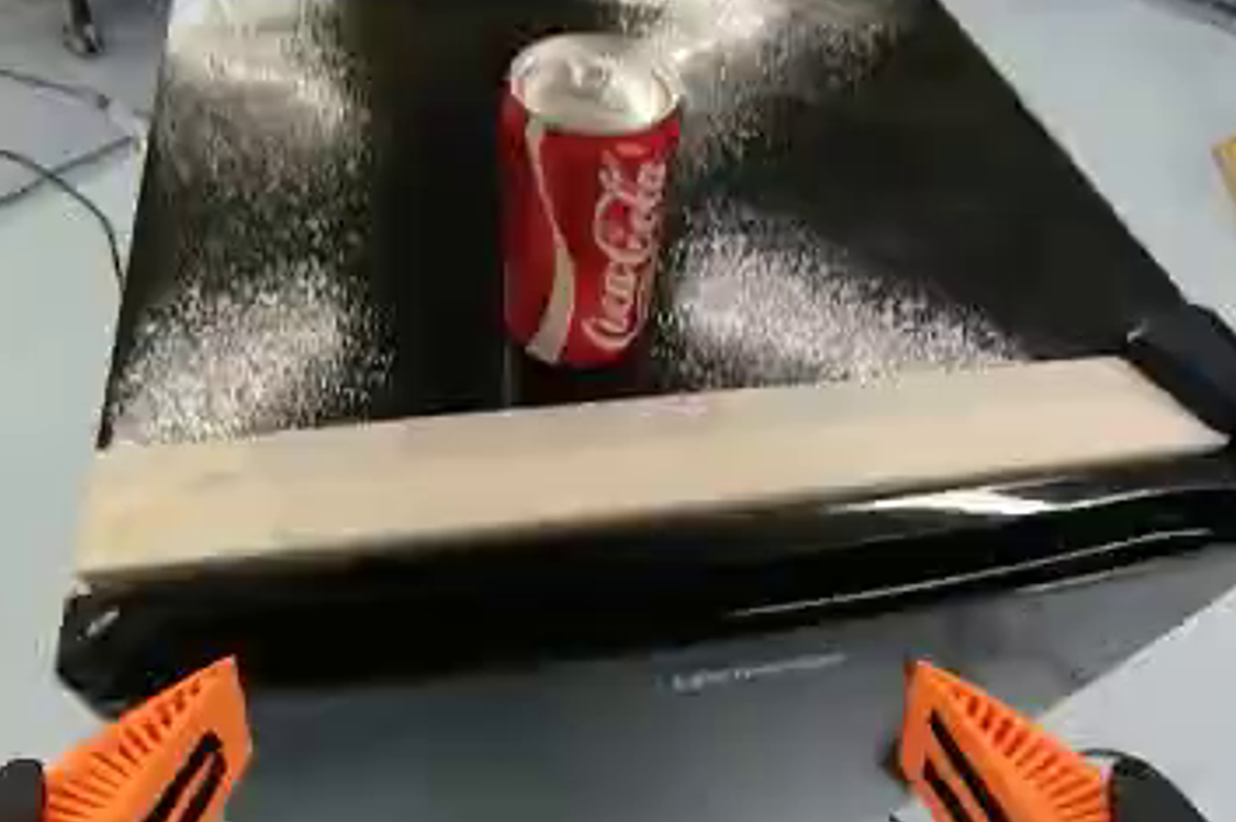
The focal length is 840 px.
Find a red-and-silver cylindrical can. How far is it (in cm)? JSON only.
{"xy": [582, 211], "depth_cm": 27.4}
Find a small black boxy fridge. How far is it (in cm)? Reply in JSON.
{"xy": [540, 491], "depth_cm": 29.9}
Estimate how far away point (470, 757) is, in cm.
36.1
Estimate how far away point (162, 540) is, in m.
0.279
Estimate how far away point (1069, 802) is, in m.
0.131
